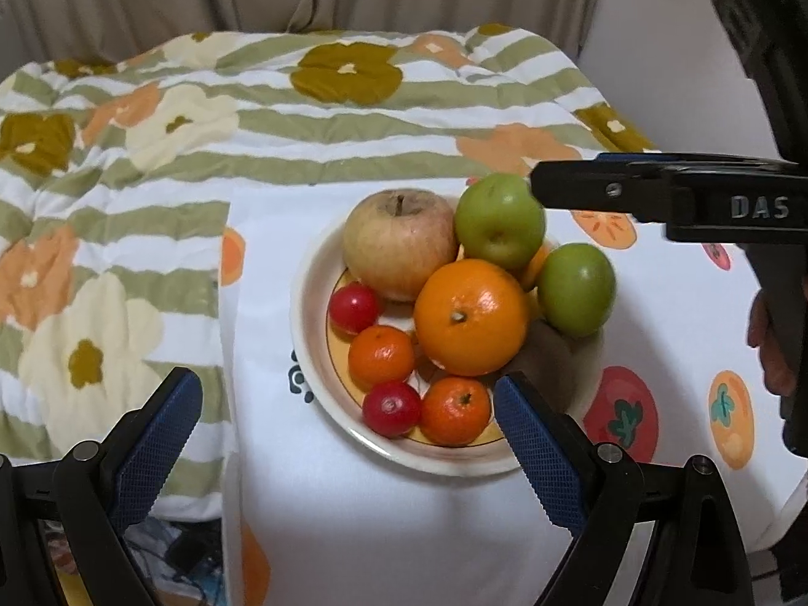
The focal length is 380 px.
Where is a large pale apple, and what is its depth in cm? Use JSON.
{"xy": [398, 236], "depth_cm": 20.2}
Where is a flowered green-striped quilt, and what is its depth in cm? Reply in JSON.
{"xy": [93, 206], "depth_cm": 58.0}
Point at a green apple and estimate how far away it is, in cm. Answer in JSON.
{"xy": [500, 223], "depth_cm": 18.4}
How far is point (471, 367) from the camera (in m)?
0.176
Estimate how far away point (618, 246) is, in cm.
29.4
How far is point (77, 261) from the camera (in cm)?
50.4
